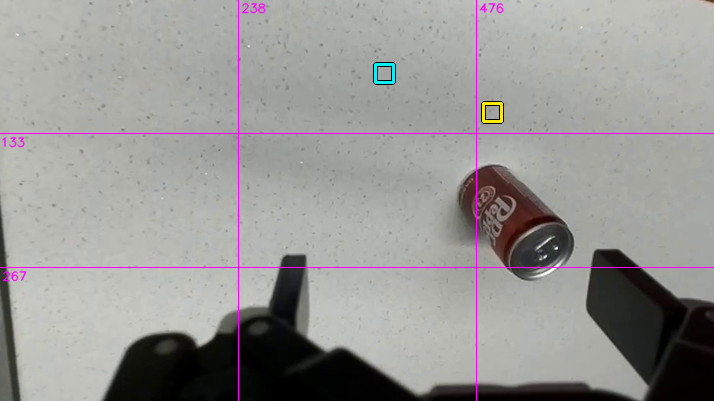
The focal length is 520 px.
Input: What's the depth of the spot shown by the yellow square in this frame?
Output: 458 millimeters.
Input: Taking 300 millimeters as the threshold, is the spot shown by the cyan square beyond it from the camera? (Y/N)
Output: Y.
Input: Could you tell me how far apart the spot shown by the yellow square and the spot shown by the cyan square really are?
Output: 106 millimeters.
